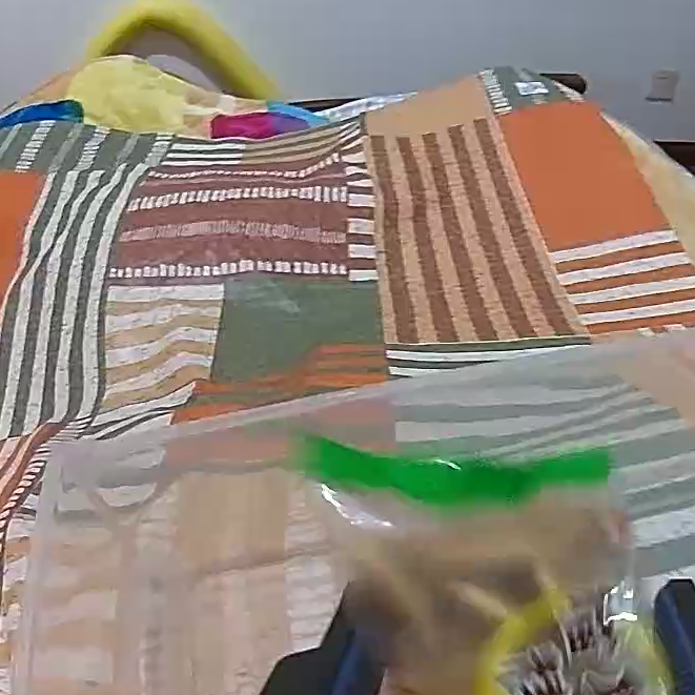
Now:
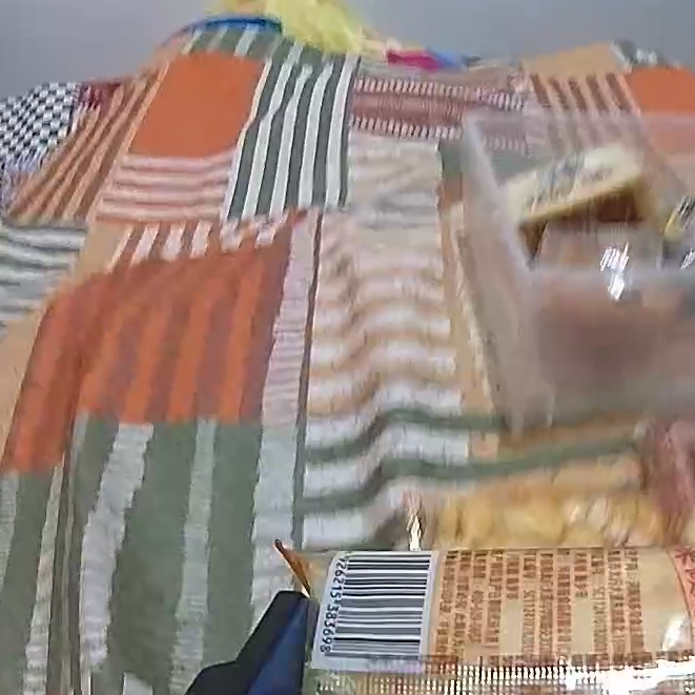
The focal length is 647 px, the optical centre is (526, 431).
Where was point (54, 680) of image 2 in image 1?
out of view
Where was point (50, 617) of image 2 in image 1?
out of view
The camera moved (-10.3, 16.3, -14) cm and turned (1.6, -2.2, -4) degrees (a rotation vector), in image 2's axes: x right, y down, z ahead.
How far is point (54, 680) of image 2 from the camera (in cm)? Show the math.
Match in image 1: out of view, so can't triangulate
Depth ~ 18.4 cm
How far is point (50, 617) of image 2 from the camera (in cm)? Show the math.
Match in image 1: out of view, so can't triangulate
Depth ~ 20.2 cm
